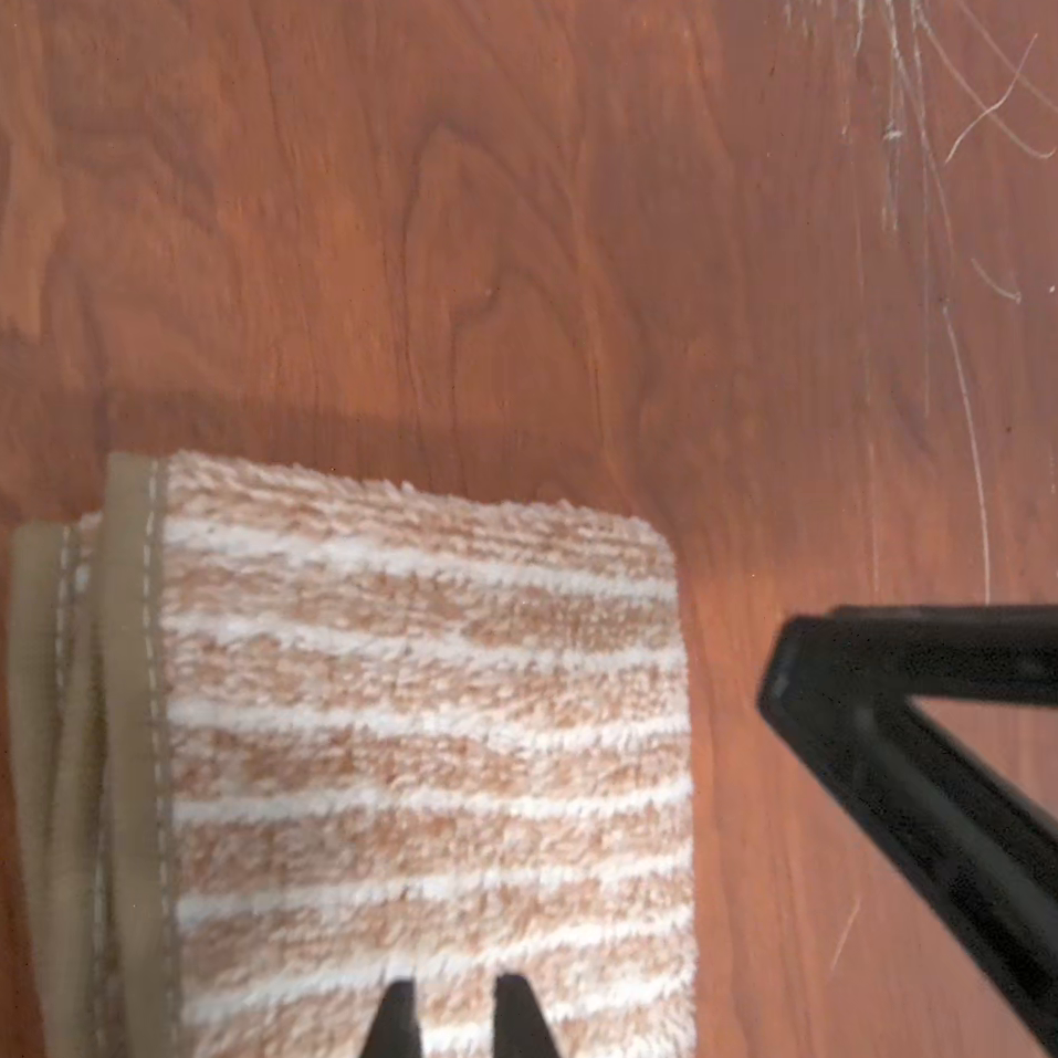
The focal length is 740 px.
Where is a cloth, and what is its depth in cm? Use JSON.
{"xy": [351, 745], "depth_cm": 11.7}
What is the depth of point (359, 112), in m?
0.149
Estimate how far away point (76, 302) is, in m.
0.120
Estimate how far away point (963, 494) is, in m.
0.272
